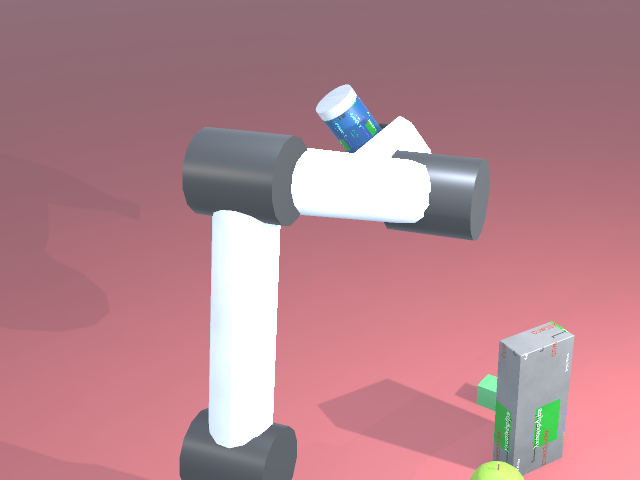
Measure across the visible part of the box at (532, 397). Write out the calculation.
True size ≈ 9.6 cm
Edge pixels: (496, 395), (567, 400)
Size in pixels = √((567 − 496)² + (400 − 395)²) = 71 px
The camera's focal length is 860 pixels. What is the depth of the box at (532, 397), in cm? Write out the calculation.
Distance = focal length × true size ÷ size in pixels = 860 × 9.6 ÷ 71 = 116.3 cm
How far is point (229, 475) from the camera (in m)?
0.968
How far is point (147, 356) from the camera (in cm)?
141.3
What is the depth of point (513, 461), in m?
1.101
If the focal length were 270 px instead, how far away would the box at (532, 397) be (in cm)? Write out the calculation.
Distance = focal length × true size ÷ size in pixels = 270 × 9.6 ÷ 71 = 36.5 cm
